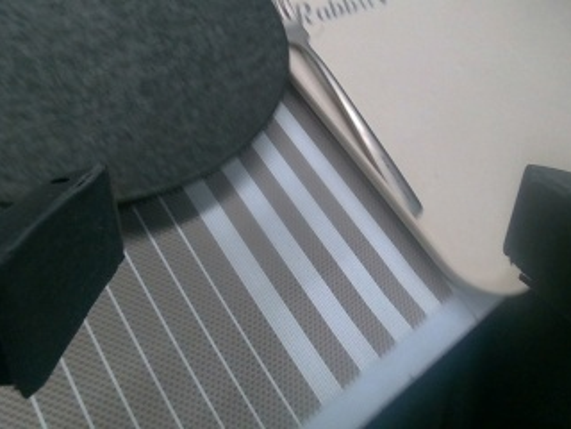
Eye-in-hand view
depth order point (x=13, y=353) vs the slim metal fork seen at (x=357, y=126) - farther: the slim metal fork seen at (x=357, y=126)
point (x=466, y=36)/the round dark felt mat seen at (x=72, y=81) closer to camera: the round dark felt mat seen at (x=72, y=81)
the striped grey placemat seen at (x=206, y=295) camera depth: 17.0 cm
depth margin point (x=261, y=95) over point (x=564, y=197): 12.9 cm
